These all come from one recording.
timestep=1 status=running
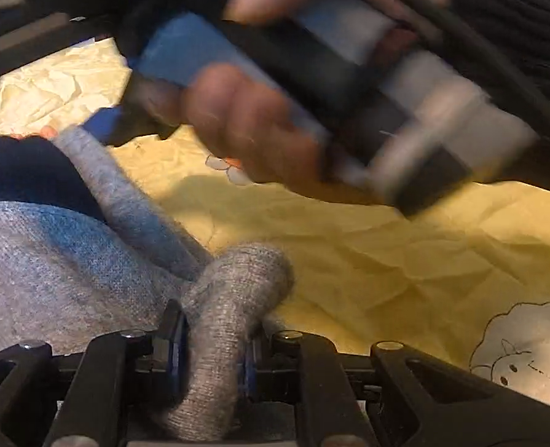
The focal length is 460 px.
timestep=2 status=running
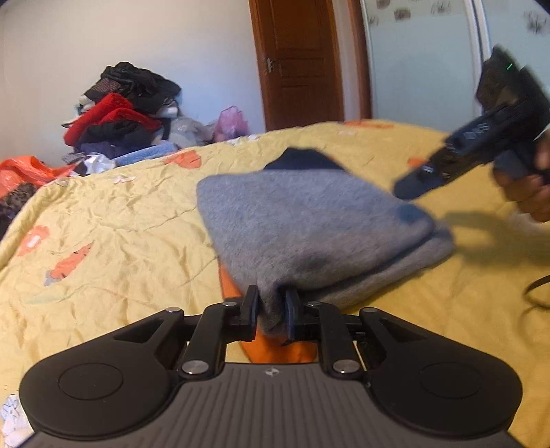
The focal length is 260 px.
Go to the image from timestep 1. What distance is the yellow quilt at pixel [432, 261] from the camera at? 8 in or so.
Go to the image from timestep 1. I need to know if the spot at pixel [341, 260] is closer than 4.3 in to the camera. Nope.
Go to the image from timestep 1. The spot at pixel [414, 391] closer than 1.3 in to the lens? Nope.
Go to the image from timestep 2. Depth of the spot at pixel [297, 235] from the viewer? Estimated at 7 in.
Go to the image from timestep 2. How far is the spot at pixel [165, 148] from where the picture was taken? That's 33 in.
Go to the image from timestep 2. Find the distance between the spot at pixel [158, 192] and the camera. Approximately 17 in.
